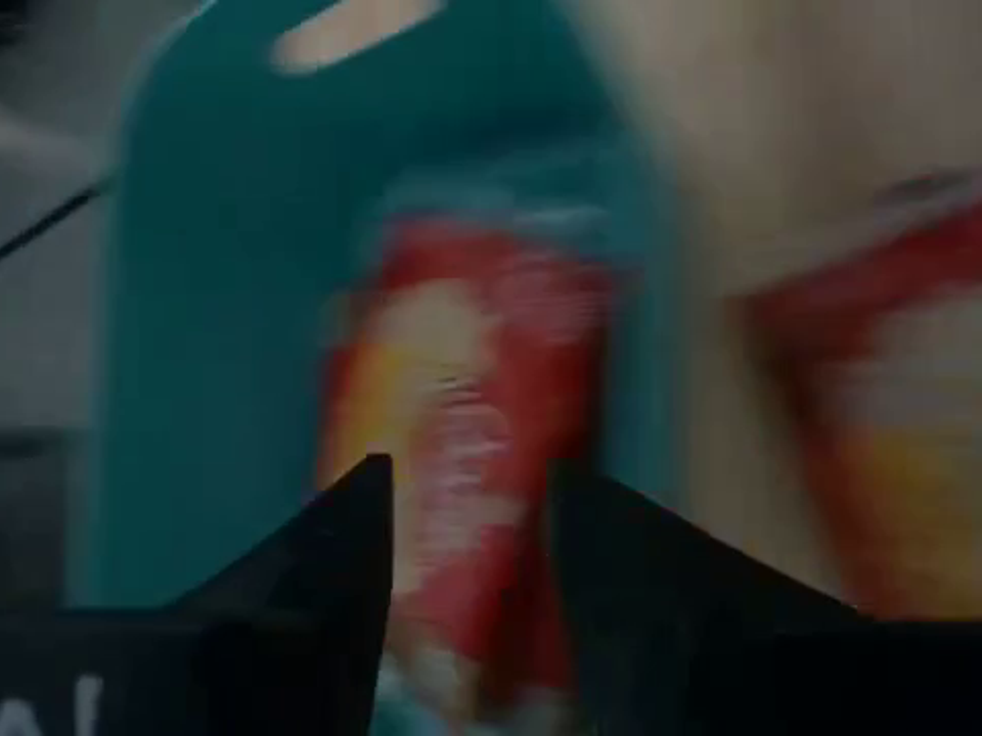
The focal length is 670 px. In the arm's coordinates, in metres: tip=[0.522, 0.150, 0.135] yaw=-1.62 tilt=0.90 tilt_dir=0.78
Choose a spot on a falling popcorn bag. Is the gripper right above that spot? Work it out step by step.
Falling popcorn bag: pixel (467, 432)
Going straight down, the gripper lands at: (740, 500)
Offset right in the picture ≈ -0.056 m
Offset up in the picture ≈ 0.020 m
Picture right, in the arm's axes = (cos(yaw), sin(yaw)) = (cos(-1.62), sin(-1.62)) = (-0.049, -0.999)
Picture up, in the arm's axes = (-sin(yaw), cos(yaw)) = (0.999, -0.049)
Move = offset right · picture right + offset up · picture up = -0.056 · (-0.049, -0.999) + 0.020 · (0.999, -0.049) = (0.023, 0.055) m
Target = tip + move = (0.522, 0.150) + (0.023, 0.055) = (0.545, 0.205) m
Distance to move = √(0.023² + 0.055²) = 0.060 m
Lined up (within 0.02 m)? 0.060 ≥ 0.02, so no
